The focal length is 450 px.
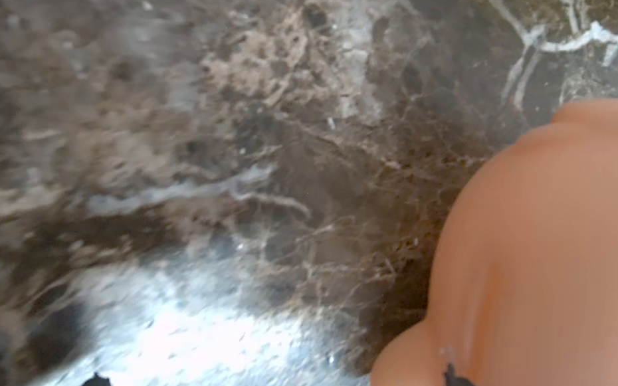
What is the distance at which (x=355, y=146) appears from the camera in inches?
5.46

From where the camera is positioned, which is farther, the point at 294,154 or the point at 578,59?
the point at 578,59

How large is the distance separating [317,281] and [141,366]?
5.5 centimetres

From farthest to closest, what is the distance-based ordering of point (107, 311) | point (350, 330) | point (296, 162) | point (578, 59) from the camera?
point (578, 59) > point (350, 330) > point (296, 162) > point (107, 311)

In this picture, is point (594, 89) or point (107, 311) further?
point (594, 89)

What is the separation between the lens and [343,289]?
14.8cm

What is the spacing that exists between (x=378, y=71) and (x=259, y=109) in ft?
0.14

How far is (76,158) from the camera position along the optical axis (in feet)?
0.31

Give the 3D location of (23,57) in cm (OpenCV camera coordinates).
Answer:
(-5.9, -2.6, 8.6)

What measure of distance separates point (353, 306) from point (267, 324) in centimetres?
3.2

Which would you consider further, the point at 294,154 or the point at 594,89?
the point at 594,89

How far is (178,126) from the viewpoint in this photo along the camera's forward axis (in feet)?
0.35

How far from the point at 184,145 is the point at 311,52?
0.143ft

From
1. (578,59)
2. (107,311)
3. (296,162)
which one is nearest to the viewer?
(107,311)

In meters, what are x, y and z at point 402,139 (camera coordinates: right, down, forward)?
(0.030, -0.017, 0.148)

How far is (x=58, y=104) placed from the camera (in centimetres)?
9.1

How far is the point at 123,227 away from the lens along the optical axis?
0.10m

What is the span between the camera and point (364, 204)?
0.477ft

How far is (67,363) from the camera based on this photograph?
4.13 inches

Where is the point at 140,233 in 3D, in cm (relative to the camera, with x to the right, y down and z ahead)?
(-4.2, 0.9, 10.8)

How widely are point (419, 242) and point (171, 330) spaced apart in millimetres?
90

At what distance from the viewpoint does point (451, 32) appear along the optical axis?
15.1 cm

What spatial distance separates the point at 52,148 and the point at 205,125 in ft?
0.12
